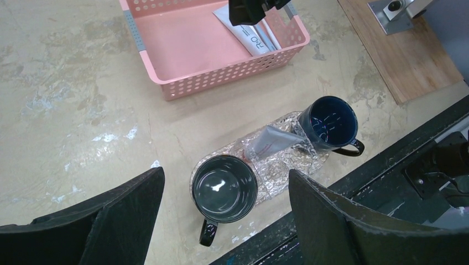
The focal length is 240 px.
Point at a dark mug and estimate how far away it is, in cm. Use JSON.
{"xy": [328, 121], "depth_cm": 45.4}
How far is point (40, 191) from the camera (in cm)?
35.4
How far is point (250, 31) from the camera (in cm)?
48.4
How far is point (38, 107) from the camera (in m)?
0.388
